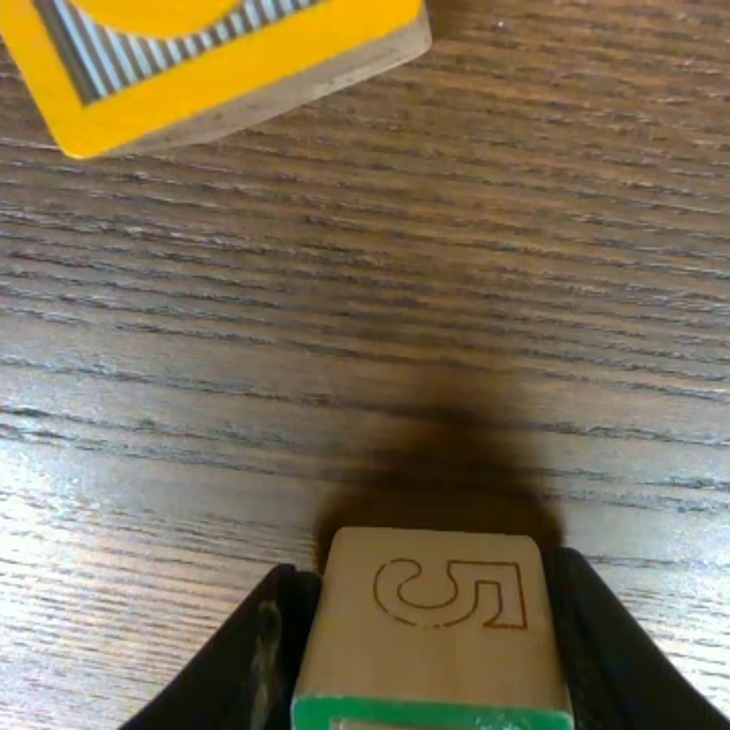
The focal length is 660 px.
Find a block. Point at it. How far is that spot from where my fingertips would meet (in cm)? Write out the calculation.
Where the fingertips would meet: at (401, 599), depth ≈ 9.5 cm
Block: at (432, 639), depth ≈ 7.7 cm
Forward = object depth - fingertip depth = 7.7 - 9.5 = -1.8 cm
Right of the fingertips ≈ 0.4 cm
Down from the fingertips ≈ -0.2 cm
Straight-line distance = √(forward² + right² + down²) = √((-1.8)² + 0.4² + (-0.2)²) = 1.9 cm
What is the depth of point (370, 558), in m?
0.09
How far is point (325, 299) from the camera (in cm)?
8.6
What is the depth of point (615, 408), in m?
0.09
